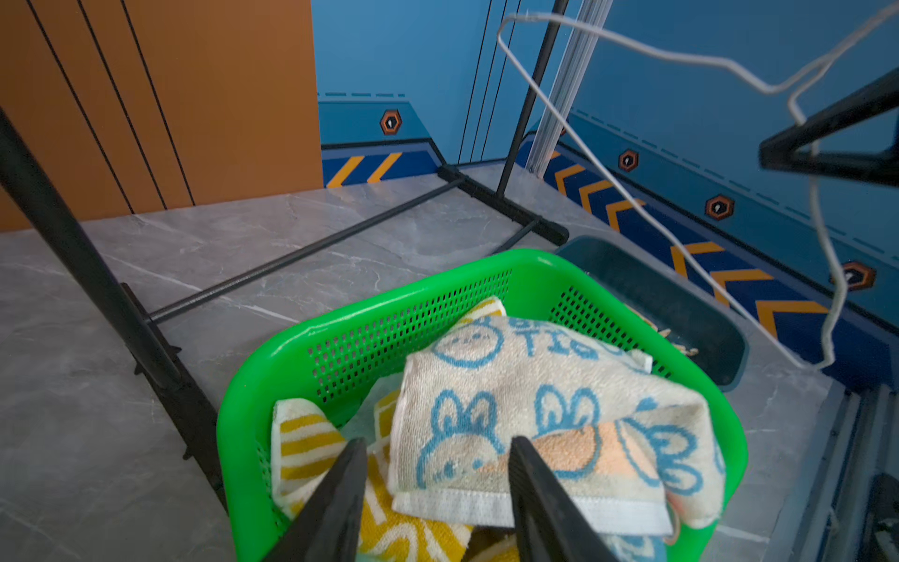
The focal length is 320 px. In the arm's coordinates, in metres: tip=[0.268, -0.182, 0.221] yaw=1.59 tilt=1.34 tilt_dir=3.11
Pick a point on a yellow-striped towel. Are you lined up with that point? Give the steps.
Yellow-striped towel: at (398, 537)
Going straight down, the gripper lands at: (396, 551)
Gap right in the picture ≈ 0.000 m
Gap up in the picture ≈ 0.005 m
Picture right, in the arm's axes = (cos(yaw), sin(yaw)) = (cos(1.59), sin(1.59)) = (-0.019, 1.000)
Picture up, in the arm's axes = (-sin(yaw), cos(yaw)) = (-1.000, -0.019)
Move = gap right × picture right + gap up × picture up = 0.000 × (-0.019, 1.000) + 0.005 × (-1.000, -0.019) = (-0.005, 0.000) m
Target = tip + move = (0.268, -0.182) + (-0.005, 0.000) = (0.263, -0.182) m
Distance to move = √((-0.005)² + 0.000²) = 0.005 m
Lined up (within 0.02 m)? 0.005 < 0.02, so yes
